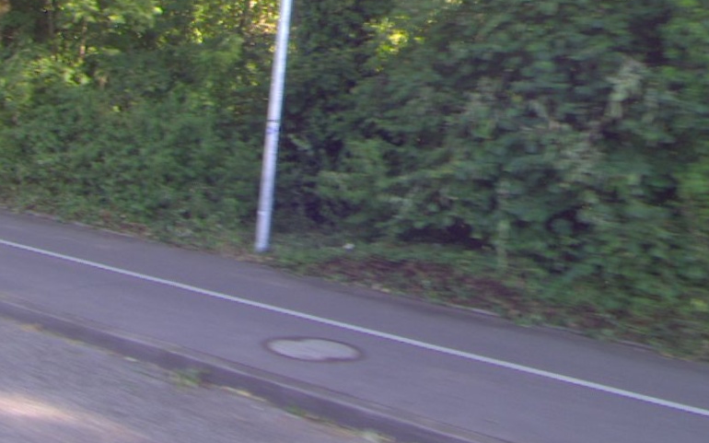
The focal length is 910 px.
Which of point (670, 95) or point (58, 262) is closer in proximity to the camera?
point (670, 95)

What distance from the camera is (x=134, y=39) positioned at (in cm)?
1603

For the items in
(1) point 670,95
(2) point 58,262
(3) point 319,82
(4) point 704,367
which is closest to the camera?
(4) point 704,367

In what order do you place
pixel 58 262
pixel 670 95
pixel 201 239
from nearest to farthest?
pixel 670 95, pixel 58 262, pixel 201 239

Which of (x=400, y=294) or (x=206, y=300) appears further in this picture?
(x=400, y=294)

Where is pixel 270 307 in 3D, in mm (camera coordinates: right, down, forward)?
(-752, 734, 8272)

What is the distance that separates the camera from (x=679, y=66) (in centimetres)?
856

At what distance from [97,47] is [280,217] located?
5.15 metres

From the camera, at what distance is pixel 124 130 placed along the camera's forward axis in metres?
13.0

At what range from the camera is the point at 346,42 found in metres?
13.5

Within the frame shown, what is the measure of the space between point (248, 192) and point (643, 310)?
17.3 ft

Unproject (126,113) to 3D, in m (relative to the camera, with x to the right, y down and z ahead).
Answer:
(-3.52, -1.62, 14.18)

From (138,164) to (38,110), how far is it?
304 centimetres

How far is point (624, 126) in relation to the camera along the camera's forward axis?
27.3 ft

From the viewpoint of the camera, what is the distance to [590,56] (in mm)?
8600

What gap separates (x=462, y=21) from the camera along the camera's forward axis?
32.4ft

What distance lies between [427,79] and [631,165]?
258cm

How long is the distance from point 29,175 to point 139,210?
2136 mm

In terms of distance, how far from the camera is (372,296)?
9.39 meters

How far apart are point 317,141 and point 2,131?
4.73 meters

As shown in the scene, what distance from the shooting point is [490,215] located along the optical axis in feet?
32.3

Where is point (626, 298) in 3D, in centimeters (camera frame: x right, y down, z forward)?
(252, 69, 834)

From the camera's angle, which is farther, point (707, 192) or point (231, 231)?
point (231, 231)
